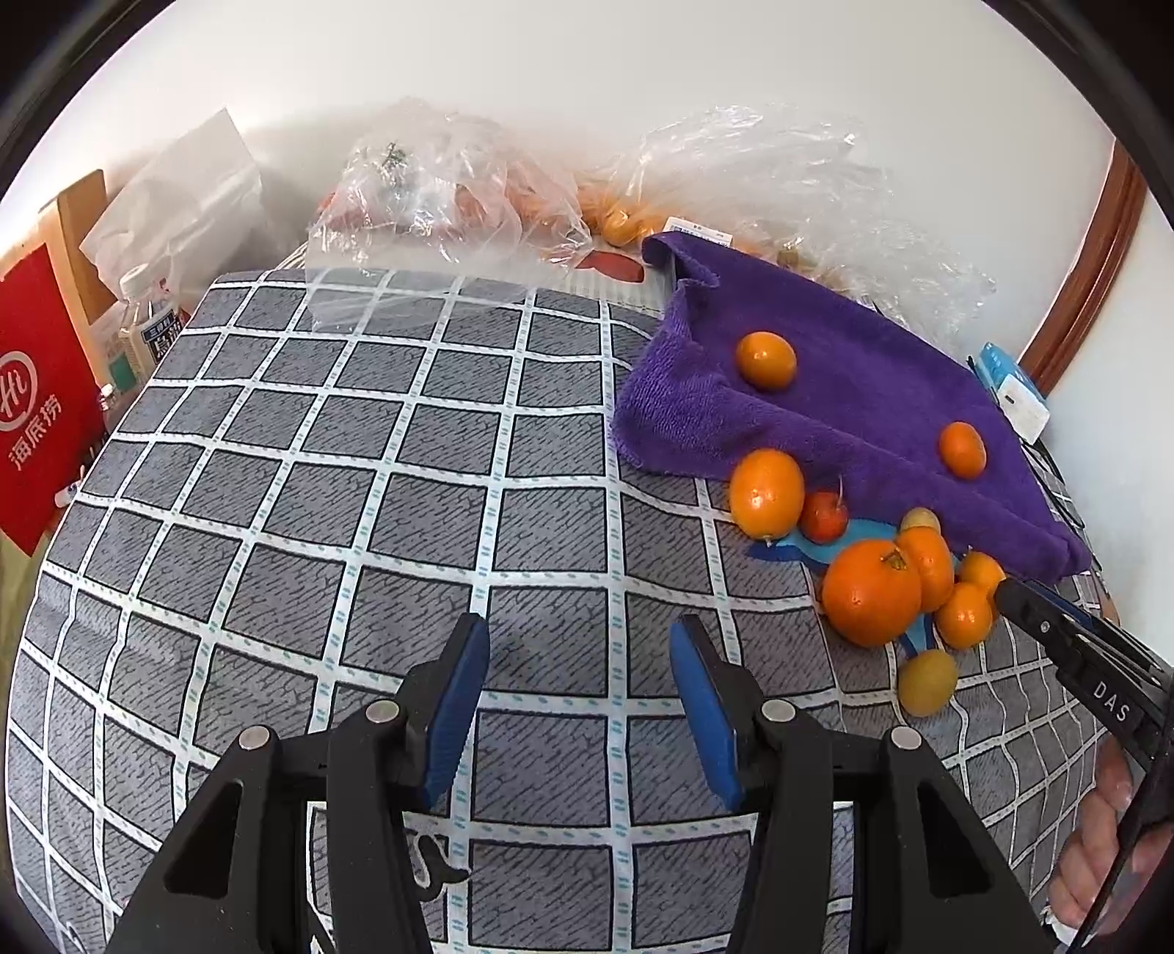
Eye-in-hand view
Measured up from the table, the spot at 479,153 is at seven centimetres.
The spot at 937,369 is three centimetres above the table.
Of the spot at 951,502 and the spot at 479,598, the spot at 951,502 is higher.
